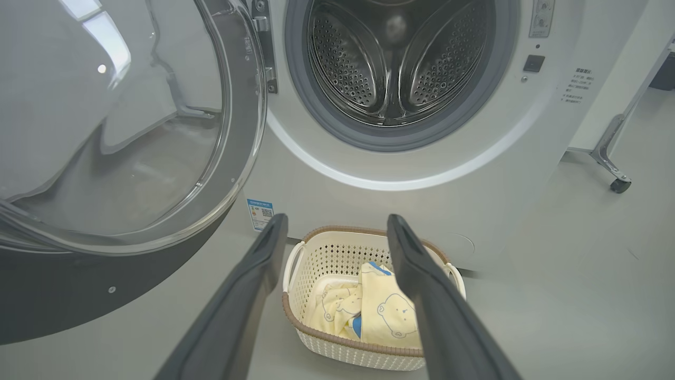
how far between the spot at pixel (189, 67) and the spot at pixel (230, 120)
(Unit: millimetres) 77
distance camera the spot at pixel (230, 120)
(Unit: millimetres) 349
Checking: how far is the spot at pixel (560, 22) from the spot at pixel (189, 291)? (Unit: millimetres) 798
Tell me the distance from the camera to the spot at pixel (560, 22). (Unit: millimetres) 312
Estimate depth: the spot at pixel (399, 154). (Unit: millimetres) 483
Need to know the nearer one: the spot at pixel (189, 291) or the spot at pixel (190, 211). spot at pixel (190, 211)
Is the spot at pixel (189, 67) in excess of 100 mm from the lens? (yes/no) yes
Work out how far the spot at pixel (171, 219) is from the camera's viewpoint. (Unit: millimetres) 289
